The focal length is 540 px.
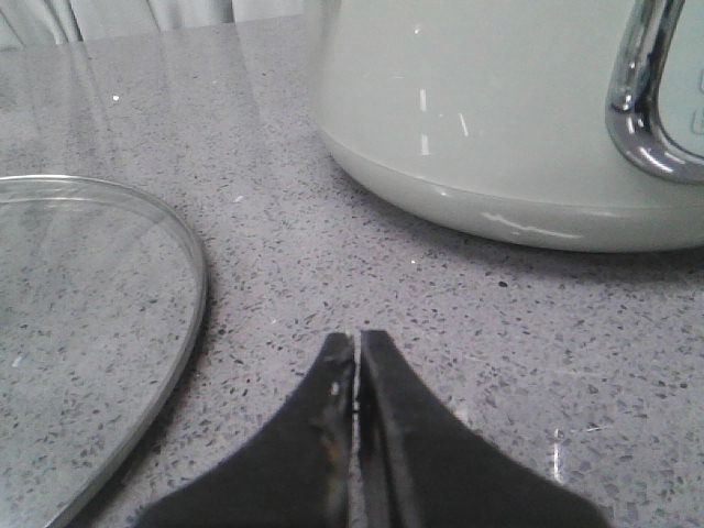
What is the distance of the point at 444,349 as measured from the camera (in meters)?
0.186

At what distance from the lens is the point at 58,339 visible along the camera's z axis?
0.204m

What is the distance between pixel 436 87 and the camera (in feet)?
0.624

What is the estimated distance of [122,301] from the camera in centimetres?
22.0

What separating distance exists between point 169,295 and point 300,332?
6.1 cm

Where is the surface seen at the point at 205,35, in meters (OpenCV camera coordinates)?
(-0.154, -0.215, 0.569)

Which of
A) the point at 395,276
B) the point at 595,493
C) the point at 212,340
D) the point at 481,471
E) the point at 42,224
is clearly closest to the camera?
the point at 481,471

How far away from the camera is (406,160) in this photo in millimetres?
210

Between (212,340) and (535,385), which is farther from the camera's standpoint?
(212,340)

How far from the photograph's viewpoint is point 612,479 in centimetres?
14.5

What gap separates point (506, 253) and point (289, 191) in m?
0.118

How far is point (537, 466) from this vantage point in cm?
15.0

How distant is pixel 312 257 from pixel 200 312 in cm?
5.3

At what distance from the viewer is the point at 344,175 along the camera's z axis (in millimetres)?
296

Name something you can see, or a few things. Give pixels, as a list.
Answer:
- glass lid [88,330]

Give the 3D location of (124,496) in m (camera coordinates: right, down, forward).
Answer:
(-0.063, 0.070, 0.151)

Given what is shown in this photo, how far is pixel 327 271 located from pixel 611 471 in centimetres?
12.3

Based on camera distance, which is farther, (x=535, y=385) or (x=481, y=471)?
(x=535, y=385)
